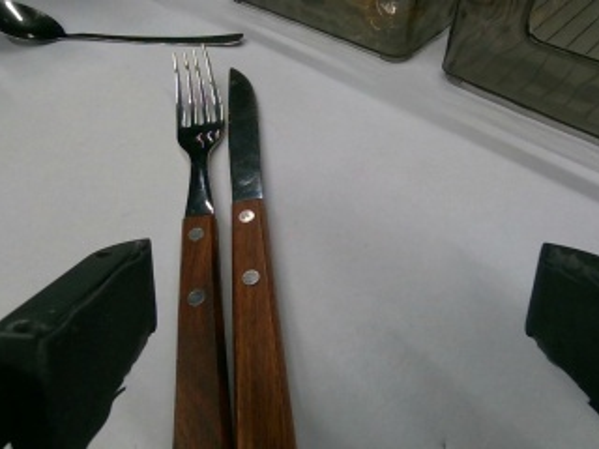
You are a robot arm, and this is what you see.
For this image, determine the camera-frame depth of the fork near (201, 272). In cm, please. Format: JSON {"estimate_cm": 14.0}
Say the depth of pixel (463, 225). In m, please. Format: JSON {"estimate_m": 0.152}
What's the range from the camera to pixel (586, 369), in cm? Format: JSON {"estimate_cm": 7.5}
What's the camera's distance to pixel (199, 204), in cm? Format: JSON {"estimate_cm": 16.4}
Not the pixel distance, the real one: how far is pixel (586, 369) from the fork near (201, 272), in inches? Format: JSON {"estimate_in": 4.3}
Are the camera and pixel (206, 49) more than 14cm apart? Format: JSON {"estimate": true}
